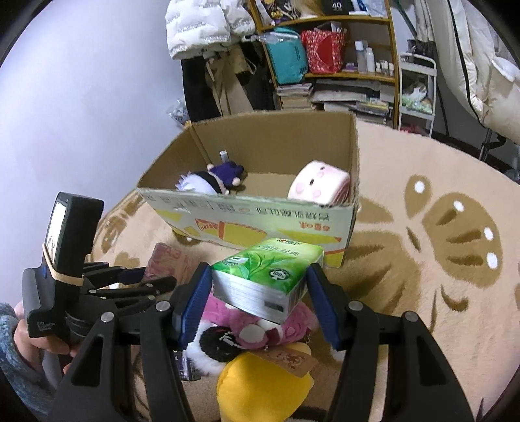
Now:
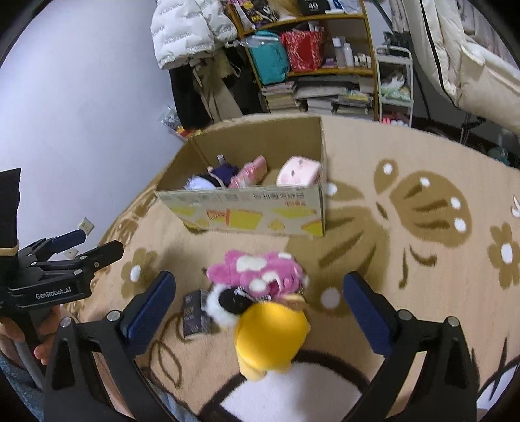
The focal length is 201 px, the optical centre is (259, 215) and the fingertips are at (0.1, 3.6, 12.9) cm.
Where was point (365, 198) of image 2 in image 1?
[394, 222]
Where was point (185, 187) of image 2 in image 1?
[177, 185]
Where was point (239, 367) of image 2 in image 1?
[219, 417]
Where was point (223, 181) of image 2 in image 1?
[224, 182]
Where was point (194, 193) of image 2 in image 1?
[179, 196]
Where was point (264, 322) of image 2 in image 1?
[255, 373]
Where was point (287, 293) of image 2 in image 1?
[289, 343]
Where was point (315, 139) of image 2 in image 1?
[344, 141]
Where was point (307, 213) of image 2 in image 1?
[328, 240]
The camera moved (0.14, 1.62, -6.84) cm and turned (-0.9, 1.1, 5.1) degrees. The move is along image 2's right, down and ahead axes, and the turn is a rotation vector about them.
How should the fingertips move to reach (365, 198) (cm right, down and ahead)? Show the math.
In image 1: (394, 222)
Lens distortion: too large to triangulate
Depth by eye ~ 28.6 cm
Right of the camera ~ 16.8 cm
Down from the camera ~ -2.6 cm
From the fingertips = (right, down, depth) - fingertips = (16.8, -2.6, 28.6) - (0.1, 3.6, 12.9) = (16.7, -6.2, 15.7) cm
Between the fingers? no
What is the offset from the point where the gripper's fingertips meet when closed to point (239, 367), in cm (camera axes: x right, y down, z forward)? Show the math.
In image 1: (219, 417)
Lens distortion: too large to triangulate
Depth by eye ~ 19.7 cm
Right of the camera ~ -2.5 cm
Down from the camera ~ 19.0 cm
From the fingertips = (right, down, depth) - fingertips = (-2.5, 19.0, 19.7) - (0.1, 3.6, 12.9) = (-2.6, 15.4, 6.8) cm
Between the fingers? no
